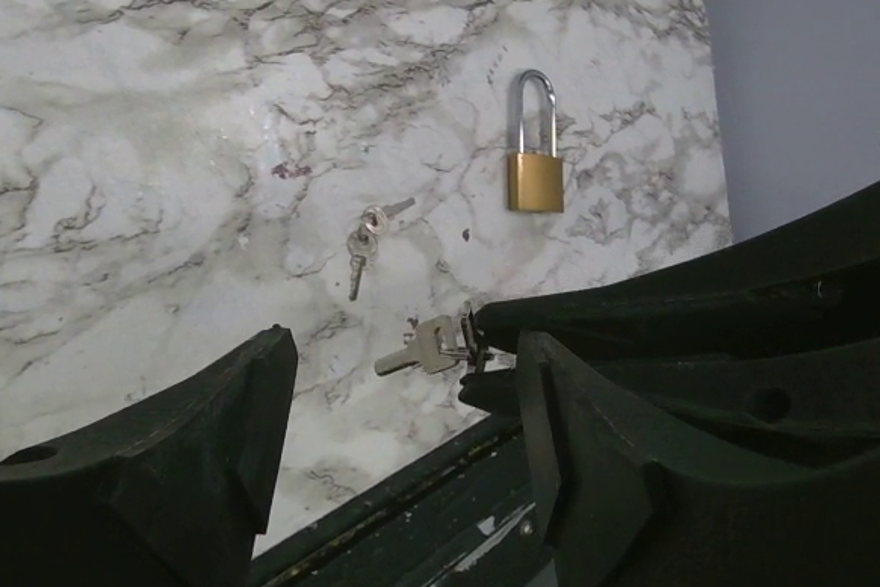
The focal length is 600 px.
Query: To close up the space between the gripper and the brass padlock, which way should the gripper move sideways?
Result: right
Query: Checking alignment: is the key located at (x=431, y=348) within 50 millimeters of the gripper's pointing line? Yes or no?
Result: yes
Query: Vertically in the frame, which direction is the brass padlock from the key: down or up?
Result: up
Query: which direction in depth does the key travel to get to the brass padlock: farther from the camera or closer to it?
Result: farther
